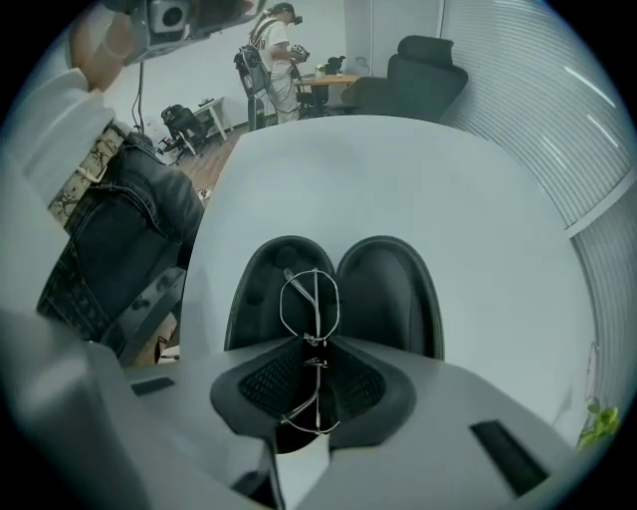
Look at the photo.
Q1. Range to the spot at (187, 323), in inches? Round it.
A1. Approx. 5 inches

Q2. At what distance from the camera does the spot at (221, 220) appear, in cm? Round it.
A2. Approx. 19 centimetres

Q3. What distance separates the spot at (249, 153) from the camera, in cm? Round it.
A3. Approx. 26 centimetres

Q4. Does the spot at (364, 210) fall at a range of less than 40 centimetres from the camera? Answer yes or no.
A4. Yes

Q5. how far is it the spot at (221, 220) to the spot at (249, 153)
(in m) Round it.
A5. Approx. 0.18 metres

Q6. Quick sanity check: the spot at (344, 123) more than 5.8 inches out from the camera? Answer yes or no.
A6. Yes

